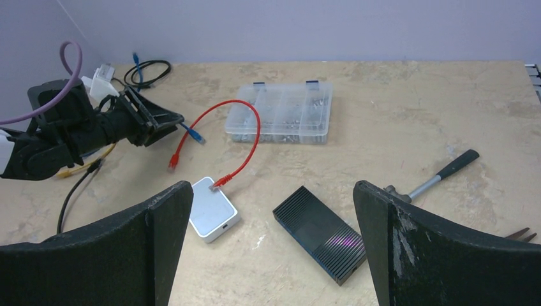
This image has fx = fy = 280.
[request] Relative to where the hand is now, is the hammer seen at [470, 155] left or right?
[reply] right
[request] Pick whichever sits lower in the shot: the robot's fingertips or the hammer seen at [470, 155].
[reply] the robot's fingertips
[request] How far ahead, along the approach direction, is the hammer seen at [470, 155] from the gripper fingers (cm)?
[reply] 21.8 cm
